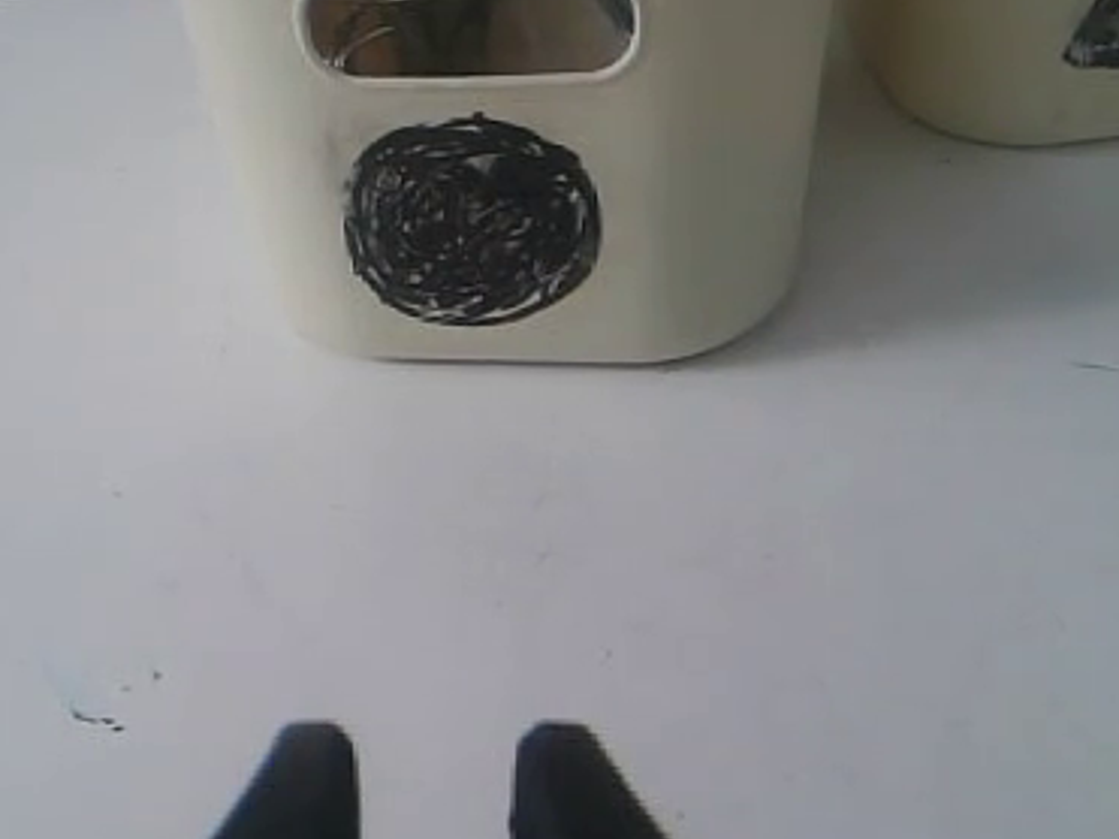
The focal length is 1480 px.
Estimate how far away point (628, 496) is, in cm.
39.5
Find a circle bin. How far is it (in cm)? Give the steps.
Position in the image: (544, 200)
Edge pixels: (200, 69), (821, 69)
Apparent size = 821 − 200 = 621 px
True size ≈ 16.0 cm
Depth = focal length × true size ÷ apparent size = 1480 × 16.0 ÷ 621 = 38.1 cm
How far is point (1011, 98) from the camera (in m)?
0.491
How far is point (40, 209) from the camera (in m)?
0.555
